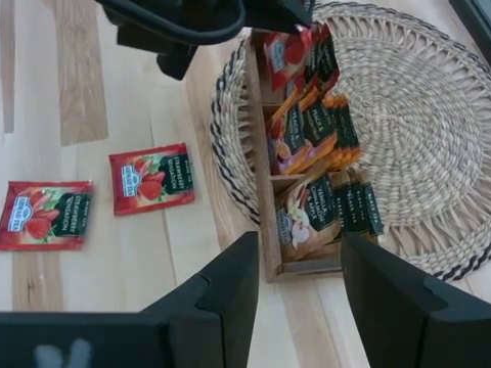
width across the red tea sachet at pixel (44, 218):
74 millimetres
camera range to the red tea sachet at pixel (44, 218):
299 millimetres
